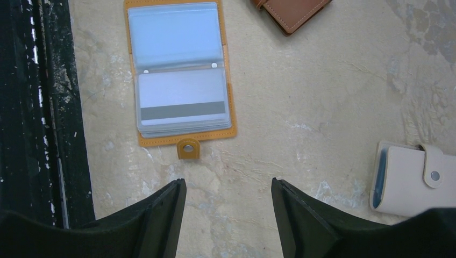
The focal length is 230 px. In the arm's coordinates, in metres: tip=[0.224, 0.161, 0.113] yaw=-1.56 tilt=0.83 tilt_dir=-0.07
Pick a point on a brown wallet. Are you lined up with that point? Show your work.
Brown wallet: at (290, 12)
Where the gripper would land, going straight down: (220, 173)
Gap right in the picture ≈ 0.074 m
Gap up in the picture ≈ 0.171 m
Picture right, in the arm's axes = (cos(yaw), sin(yaw)) = (cos(-1.56), sin(-1.56)) = (0.011, -1.000)
Picture up, in the arm's axes = (-sin(yaw), cos(yaw)) = (1.000, 0.011)
Move = gap right * picture right + gap up * picture up = 0.074 * (0.011, -1.000) + 0.171 * (1.000, 0.011) = (0.172, -0.072) m
New position = tip + move = (0.224, 0.161) + (0.172, -0.072) = (0.396, 0.089) m
Distance to move = sqrt(0.172^2 + (-0.072)^2) = 0.186 m
Lined up (within 0.02 m)? 0.186 >= 0.02, so no
